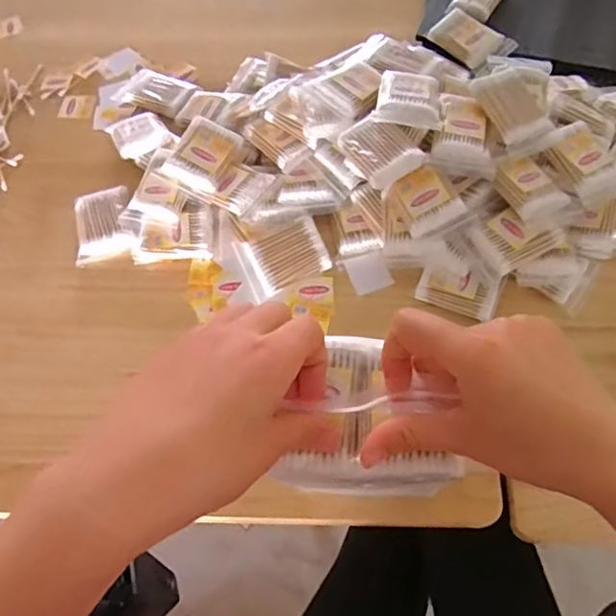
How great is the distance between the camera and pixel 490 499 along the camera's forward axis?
0.458 meters

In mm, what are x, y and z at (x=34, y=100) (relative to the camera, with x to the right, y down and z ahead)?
(-352, -268, 735)

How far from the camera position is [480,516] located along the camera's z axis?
1.491 ft

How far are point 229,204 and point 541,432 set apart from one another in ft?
1.366

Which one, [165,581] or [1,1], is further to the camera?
[1,1]

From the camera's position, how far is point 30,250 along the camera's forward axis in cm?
62.3

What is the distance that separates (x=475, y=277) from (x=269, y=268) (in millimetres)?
201

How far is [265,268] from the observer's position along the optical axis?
560 mm

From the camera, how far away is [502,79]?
54.6cm

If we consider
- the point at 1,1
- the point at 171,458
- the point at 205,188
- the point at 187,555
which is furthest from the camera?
the point at 187,555

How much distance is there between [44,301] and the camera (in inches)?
23.52

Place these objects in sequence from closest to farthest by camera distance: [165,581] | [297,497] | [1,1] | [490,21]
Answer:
[165,581] < [297,497] < [490,21] < [1,1]

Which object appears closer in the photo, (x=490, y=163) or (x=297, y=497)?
(x=297, y=497)

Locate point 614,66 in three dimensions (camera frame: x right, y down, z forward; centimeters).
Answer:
(36.6, -28.8, 65.0)

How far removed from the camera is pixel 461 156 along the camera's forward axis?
1.741 feet

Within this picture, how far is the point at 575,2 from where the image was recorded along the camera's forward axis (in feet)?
2.314

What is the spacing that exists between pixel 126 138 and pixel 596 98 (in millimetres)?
530

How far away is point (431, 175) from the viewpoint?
0.528 m

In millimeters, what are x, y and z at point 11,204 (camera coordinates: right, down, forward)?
(-337, -119, 657)

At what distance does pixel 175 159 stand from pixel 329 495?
1.181 feet

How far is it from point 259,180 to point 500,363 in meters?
0.400

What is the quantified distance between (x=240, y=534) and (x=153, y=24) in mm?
823

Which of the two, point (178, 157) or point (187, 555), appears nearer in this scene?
point (178, 157)
